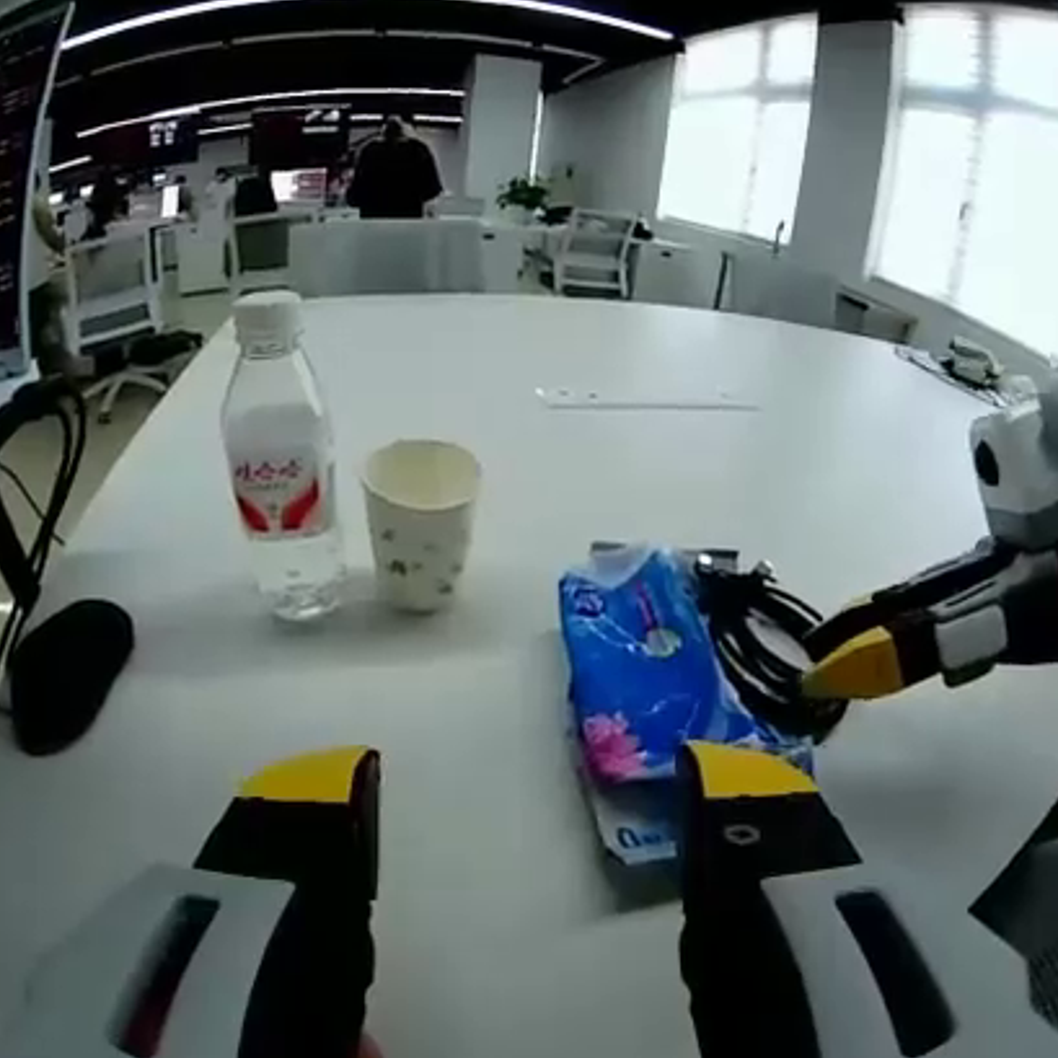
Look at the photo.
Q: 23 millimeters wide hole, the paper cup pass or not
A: No
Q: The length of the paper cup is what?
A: About 97 millimeters
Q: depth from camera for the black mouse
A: About 213 millimeters
